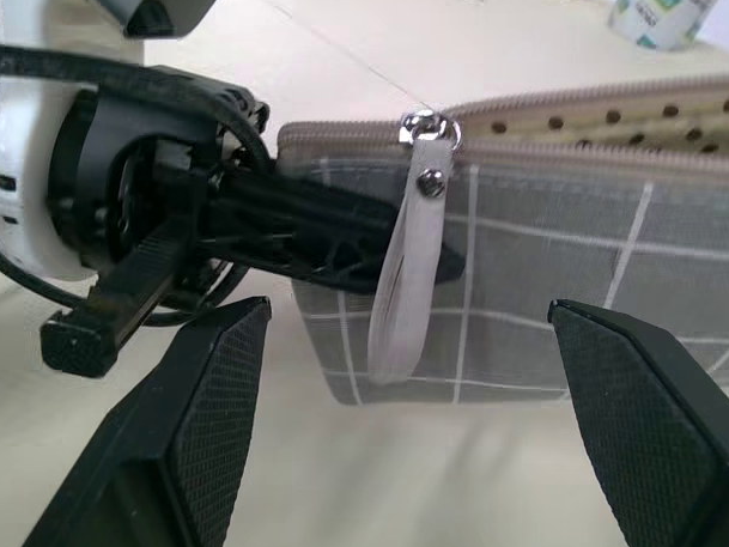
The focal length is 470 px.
Input: Is it more than 8.8 centimeters from the camera to pixel <388, 524>? Answer yes or no.
Output: yes
Input: Could you estimate how much farther pixel <338, 405> is from the camera than pixel <333, 521>? Use cm.
Output: 2.7
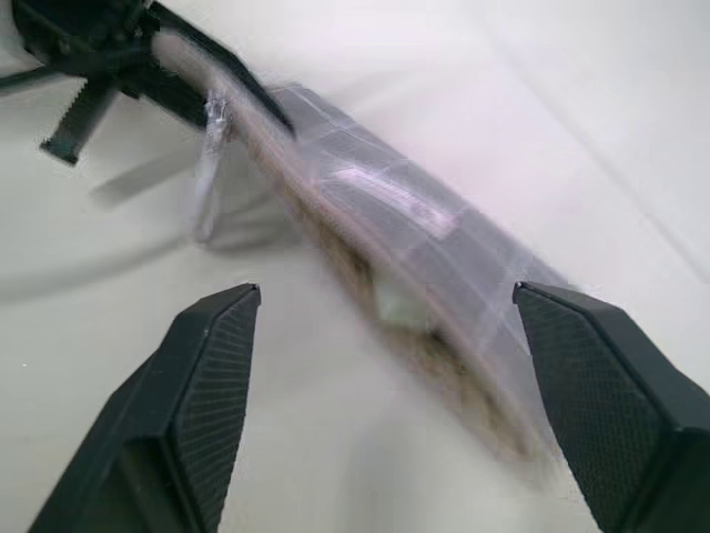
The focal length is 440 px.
Input: Is it more than 3.5 centimeters from the camera to pixel <208, 399>? Answer yes or no.
Output: yes
Input: Could you estimate how much farther pixel <571, 141> is from the camera than pixel <550, 351>? Use cm.
Output: 22.5
